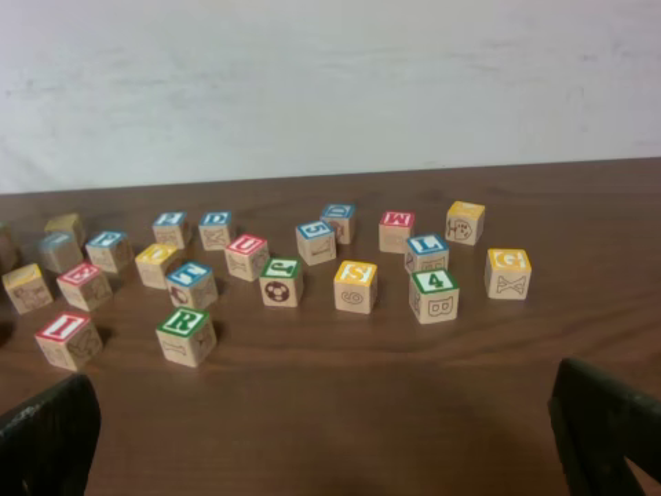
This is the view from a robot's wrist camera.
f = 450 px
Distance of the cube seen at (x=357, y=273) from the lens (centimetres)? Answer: 36.3 centimetres
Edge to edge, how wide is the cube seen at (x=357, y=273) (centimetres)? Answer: 3.5 centimetres
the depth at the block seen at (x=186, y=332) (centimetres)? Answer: 32.0 centimetres
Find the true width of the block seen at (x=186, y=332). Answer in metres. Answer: 0.039 metres
